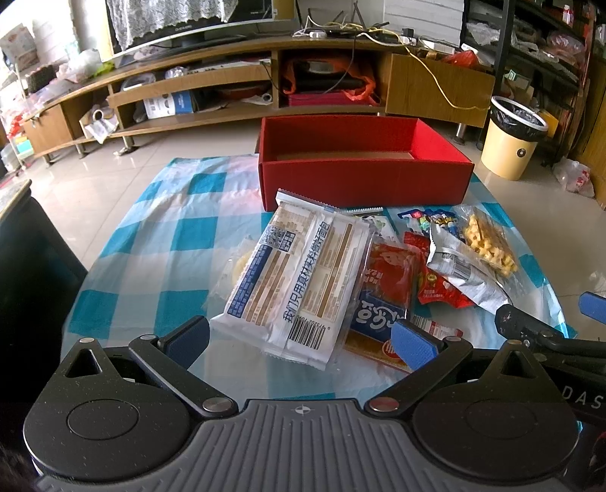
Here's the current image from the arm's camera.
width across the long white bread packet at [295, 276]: 9.1 centimeters.
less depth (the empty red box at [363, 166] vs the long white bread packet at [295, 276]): The long white bread packet.
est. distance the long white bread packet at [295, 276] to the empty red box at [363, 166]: 17.2 centimeters.
